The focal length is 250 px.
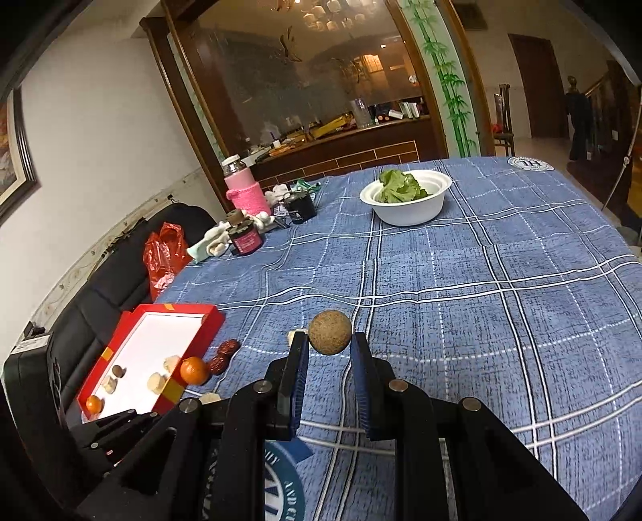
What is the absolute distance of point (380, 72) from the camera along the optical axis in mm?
928

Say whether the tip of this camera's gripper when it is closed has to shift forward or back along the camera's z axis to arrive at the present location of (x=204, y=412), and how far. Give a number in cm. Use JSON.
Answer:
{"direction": "back", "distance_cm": 6.4}

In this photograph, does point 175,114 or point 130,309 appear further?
point 175,114

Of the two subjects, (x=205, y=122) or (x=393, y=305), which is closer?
(x=393, y=305)

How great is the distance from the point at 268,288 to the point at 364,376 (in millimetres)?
274

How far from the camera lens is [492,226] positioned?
0.289 m

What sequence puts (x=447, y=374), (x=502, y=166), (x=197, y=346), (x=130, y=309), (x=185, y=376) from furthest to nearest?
(x=130, y=309) > (x=502, y=166) > (x=197, y=346) > (x=185, y=376) > (x=447, y=374)

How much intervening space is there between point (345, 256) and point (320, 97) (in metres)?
1.228

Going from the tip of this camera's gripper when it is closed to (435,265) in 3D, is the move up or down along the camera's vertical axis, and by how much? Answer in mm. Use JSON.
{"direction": "up", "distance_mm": 49}

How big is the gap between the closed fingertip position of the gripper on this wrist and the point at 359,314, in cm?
12.6

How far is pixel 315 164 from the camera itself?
1.191 meters

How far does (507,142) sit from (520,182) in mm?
2265

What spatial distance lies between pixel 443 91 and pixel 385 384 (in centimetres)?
135.1

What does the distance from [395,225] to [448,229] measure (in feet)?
0.276

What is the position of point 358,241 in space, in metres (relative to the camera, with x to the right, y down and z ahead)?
(0.047, -0.052, 0.369)

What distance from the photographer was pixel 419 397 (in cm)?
6.9

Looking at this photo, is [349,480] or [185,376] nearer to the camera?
[349,480]

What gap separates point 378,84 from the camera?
96.9cm

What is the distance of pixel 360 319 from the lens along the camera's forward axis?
0.802 ft

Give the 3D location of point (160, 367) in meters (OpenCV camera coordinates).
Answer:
(-0.242, 0.133, 0.281)

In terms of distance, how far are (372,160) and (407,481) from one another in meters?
1.235

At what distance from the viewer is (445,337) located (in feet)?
0.652

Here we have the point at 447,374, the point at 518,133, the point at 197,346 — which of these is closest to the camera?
the point at 447,374

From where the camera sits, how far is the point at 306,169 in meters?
1.220

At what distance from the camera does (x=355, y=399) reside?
0.587 ft

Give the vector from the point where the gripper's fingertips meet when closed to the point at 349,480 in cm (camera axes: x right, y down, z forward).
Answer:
(1.4, 10.8, 0.0)

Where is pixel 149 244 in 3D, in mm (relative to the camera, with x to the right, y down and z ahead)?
(-799, -142, 893)
